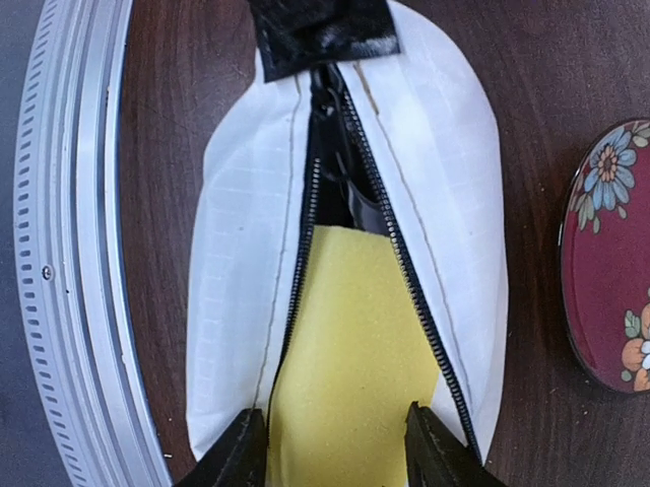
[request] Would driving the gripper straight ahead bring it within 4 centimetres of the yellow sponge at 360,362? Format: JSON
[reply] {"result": true}
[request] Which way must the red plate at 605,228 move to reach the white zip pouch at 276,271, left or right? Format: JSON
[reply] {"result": "left"}
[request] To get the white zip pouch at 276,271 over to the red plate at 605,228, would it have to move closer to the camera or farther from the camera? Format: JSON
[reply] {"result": "farther"}
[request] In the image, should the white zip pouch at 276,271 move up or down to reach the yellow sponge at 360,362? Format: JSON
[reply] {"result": "down"}
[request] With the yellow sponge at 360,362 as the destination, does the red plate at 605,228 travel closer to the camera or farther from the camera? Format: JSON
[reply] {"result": "closer"}
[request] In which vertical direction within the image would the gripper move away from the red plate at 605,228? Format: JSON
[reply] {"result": "down"}
